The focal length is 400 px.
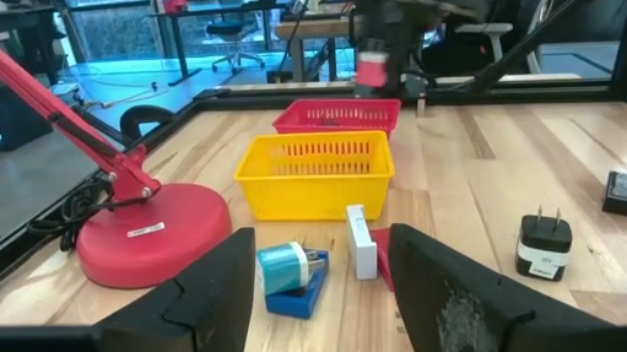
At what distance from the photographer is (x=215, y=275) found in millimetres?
74

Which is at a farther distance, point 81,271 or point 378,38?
point 378,38

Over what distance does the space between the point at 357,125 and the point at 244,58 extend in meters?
4.539

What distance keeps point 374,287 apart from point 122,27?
5.364 meters

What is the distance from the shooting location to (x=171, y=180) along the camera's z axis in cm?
51.2

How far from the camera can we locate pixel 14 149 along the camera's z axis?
3245 mm

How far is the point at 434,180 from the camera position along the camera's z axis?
467mm

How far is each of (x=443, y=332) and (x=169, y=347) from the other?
0.175 ft

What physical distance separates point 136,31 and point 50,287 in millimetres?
5147

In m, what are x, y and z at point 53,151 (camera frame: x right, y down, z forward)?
(-2.139, -0.201, 3.118)

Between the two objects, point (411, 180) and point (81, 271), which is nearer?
point (81, 271)

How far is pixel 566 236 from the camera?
0.989 feet

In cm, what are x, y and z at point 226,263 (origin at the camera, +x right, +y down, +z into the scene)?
(-1.8, 1.8, 8.0)

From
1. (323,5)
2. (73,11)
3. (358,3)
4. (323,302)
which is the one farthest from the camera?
(73,11)

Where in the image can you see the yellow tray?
[315,173]

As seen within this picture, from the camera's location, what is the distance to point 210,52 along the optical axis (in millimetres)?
4844

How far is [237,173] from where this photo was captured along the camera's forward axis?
1.286ft

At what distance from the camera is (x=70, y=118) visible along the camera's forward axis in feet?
1.155
